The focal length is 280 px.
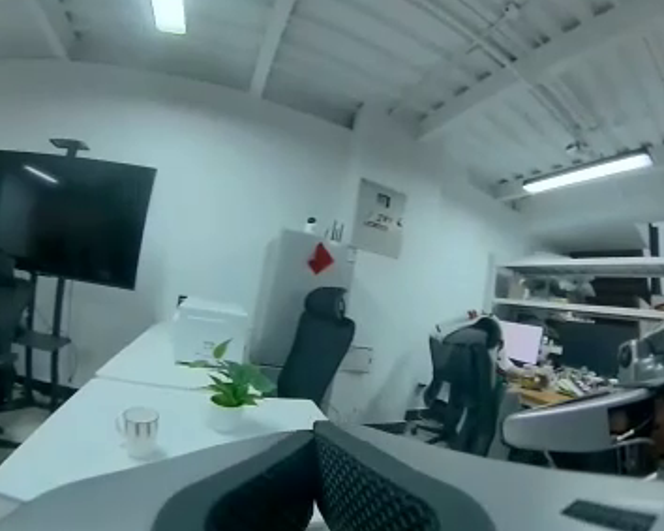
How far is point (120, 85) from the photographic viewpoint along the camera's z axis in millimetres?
1700

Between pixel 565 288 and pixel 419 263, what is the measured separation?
2270 mm

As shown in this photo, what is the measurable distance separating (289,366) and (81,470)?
117.2cm

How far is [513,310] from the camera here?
3149 millimetres

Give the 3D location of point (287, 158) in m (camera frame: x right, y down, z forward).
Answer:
(-0.349, -0.873, 2.209)

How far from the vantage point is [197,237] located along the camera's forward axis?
191.5cm

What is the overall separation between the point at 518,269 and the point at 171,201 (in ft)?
11.455

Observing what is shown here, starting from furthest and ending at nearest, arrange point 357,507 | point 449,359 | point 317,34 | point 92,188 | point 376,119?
1. point 376,119
2. point 449,359
3. point 317,34
4. point 92,188
5. point 357,507

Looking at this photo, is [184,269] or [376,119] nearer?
[184,269]

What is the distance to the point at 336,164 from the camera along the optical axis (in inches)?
93.26

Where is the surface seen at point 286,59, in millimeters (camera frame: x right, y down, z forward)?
(-332, -1604, 1915)

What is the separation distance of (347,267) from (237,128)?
55.97 inches

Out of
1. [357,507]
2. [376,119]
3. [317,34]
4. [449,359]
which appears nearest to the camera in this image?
[357,507]

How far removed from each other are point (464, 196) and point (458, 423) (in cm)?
239.1

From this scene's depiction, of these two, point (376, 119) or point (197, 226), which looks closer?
point (197, 226)

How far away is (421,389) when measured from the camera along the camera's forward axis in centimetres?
242.1

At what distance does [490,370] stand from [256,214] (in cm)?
183.5

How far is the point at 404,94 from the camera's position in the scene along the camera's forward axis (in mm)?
2161

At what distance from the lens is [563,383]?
158.7 cm

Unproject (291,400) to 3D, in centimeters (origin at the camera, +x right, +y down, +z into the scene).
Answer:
(-14.6, 50.2, 96.8)

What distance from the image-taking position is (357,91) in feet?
7.218

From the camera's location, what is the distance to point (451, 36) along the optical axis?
4.886ft

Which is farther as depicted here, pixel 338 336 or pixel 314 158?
pixel 314 158
